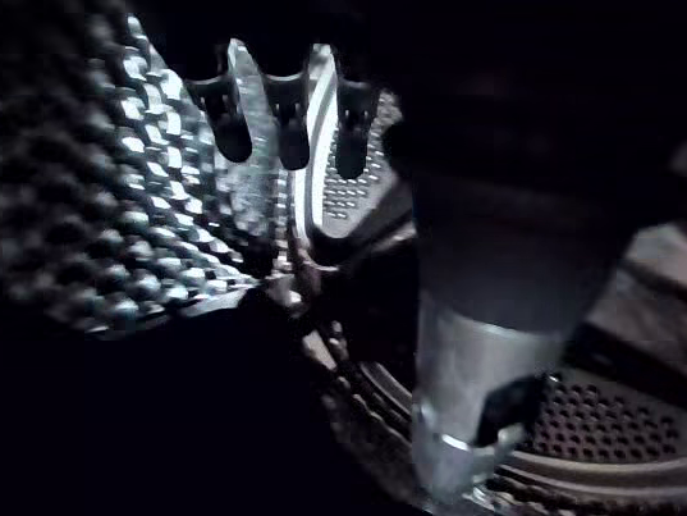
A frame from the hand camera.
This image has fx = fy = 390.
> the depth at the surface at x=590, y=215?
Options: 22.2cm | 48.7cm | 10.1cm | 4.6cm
4.6cm
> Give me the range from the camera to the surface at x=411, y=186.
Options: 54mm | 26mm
54mm
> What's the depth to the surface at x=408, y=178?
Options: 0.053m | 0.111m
0.053m
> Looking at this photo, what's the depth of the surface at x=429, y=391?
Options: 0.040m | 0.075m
0.075m
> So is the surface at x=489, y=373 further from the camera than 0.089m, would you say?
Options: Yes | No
No
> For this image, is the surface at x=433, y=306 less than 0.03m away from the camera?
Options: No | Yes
No
